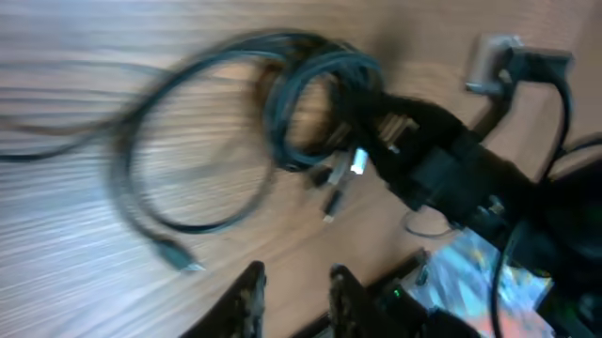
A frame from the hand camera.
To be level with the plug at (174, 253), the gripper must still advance 10.5 cm.
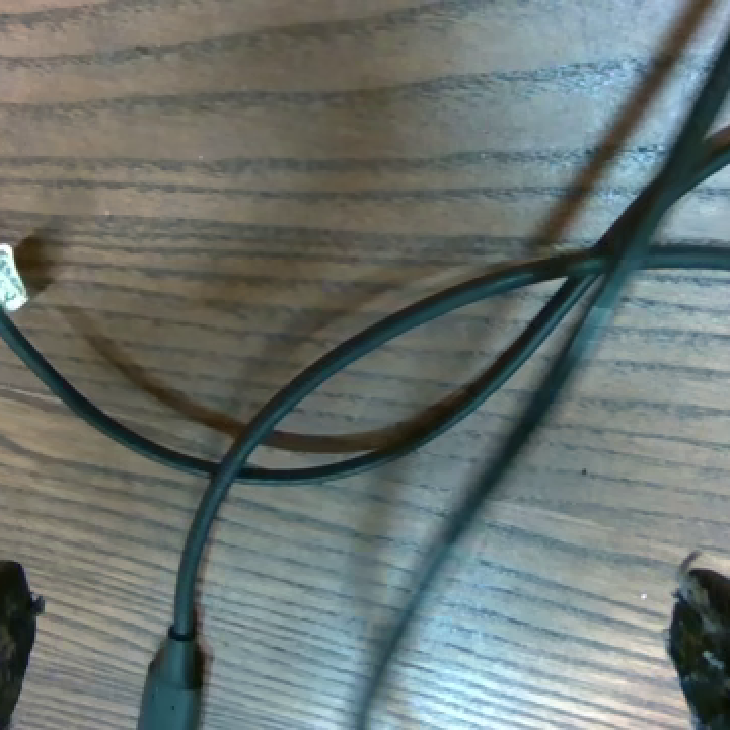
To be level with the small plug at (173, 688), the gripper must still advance 3.6 cm.
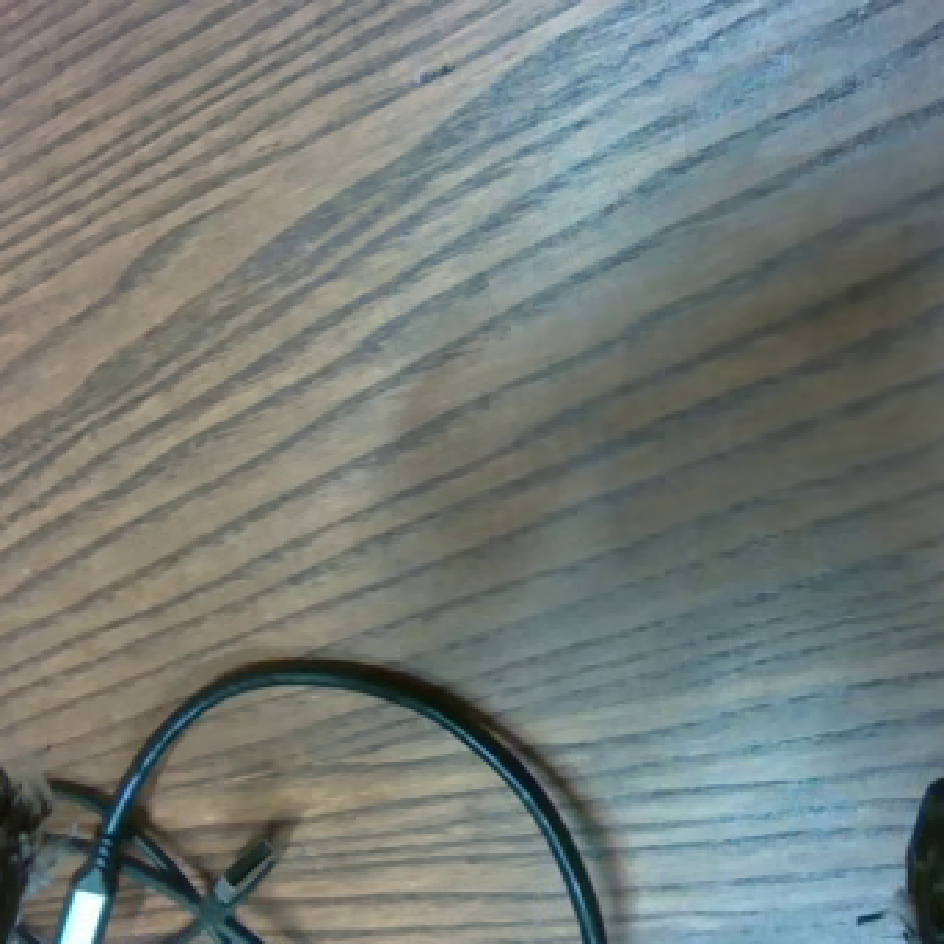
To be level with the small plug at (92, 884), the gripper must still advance 8.7 cm.
